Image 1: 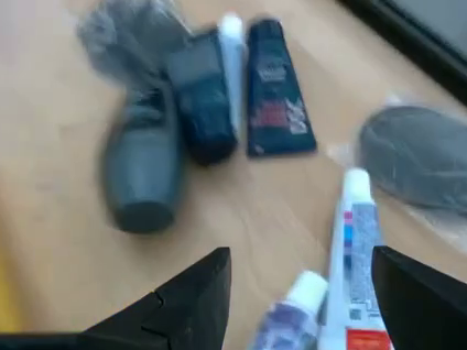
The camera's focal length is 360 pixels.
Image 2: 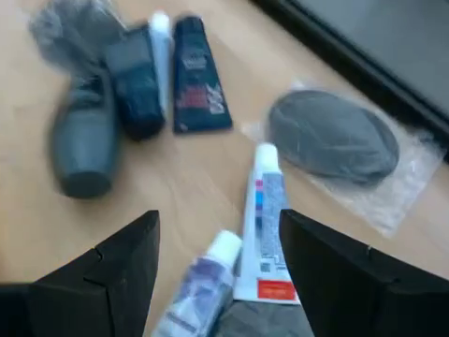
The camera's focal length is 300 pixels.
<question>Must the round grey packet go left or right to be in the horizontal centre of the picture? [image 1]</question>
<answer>Left.</answer>
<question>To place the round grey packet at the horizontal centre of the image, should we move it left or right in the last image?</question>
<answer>Left.</answer>
